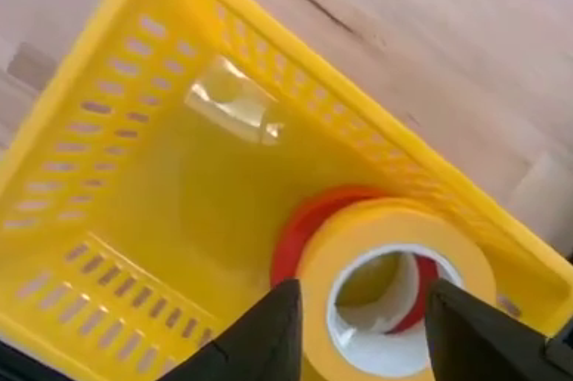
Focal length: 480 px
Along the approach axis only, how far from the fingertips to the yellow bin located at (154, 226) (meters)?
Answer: 0.077 m
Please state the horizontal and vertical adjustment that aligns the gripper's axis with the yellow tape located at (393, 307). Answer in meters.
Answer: Right 0.014 m, then down 0.035 m
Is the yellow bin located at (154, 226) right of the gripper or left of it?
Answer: Left
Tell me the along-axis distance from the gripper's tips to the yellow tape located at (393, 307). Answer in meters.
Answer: 0.059 m
